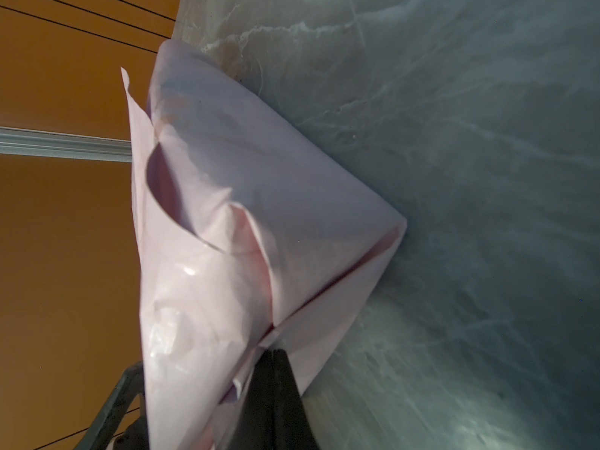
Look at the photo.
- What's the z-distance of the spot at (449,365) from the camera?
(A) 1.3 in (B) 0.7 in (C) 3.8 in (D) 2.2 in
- (C) 3.8 in
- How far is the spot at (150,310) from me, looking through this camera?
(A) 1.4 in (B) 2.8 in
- (B) 2.8 in
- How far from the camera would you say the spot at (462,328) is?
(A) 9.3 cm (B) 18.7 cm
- (A) 9.3 cm
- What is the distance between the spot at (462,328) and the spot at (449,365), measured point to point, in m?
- 0.014 m
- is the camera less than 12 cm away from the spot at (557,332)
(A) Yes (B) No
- (A) Yes
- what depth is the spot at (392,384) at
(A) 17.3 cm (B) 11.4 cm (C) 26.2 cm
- (B) 11.4 cm
